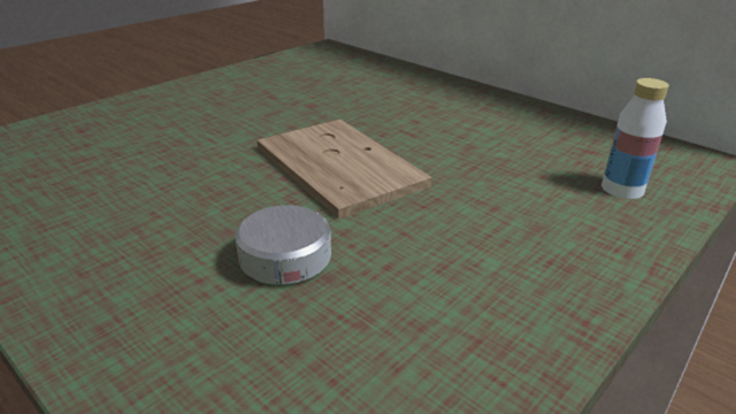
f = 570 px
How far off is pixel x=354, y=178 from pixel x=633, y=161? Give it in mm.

300 mm

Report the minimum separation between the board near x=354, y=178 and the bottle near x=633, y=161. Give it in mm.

197 mm

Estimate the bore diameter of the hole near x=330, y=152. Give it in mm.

22 mm

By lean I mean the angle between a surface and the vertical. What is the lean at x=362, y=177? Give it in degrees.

90 deg

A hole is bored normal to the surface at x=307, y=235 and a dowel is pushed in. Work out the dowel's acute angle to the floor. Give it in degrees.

90 deg

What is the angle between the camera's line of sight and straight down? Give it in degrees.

58 deg

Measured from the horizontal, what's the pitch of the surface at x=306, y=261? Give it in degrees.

89 deg

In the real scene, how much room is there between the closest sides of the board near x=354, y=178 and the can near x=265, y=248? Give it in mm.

41 mm

